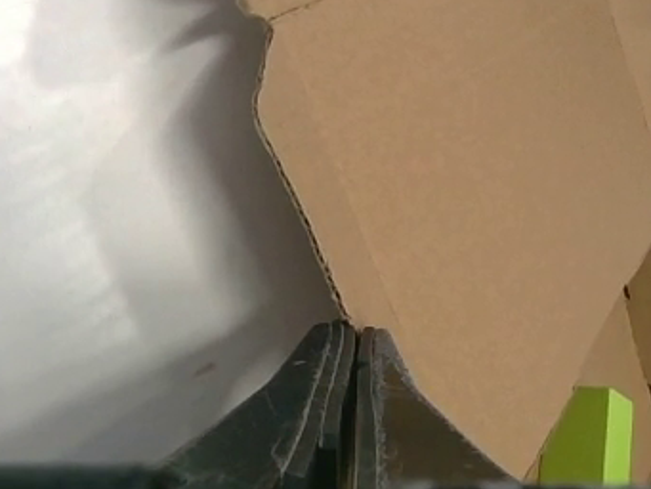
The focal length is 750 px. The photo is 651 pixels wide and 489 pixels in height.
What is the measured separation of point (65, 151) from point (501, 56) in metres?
0.130

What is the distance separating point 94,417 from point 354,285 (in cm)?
5.5

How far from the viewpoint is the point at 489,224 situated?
0.656 feet

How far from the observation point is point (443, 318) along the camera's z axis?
18.0cm

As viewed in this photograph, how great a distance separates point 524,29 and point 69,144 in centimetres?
14.8

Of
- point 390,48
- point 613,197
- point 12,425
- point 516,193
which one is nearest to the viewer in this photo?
point 12,425

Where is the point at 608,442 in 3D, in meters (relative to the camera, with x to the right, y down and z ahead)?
(0.100, 0.070, 0.256)

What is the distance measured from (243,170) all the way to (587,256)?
0.131 metres

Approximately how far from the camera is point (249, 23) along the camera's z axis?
0.173 meters

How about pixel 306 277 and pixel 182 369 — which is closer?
pixel 182 369

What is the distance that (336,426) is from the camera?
9.8cm

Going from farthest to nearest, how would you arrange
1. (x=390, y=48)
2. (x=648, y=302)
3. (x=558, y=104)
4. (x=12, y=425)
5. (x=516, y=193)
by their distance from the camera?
(x=648, y=302) > (x=558, y=104) > (x=516, y=193) > (x=390, y=48) > (x=12, y=425)

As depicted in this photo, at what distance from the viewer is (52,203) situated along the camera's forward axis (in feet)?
0.437

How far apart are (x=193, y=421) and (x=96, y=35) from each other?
7.7 centimetres

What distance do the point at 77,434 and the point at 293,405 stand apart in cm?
5.4

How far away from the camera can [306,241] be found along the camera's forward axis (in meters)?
0.182

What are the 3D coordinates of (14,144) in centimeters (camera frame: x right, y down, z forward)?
(-5.2, -1.7, 12.9)

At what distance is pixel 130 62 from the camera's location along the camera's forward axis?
147mm

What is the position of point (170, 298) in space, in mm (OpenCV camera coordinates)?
(-30, 11, 151)

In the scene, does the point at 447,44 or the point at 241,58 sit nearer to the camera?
the point at 241,58

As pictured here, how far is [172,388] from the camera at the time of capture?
14.9 centimetres

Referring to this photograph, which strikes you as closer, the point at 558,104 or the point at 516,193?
the point at 516,193

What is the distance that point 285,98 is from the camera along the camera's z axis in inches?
5.78
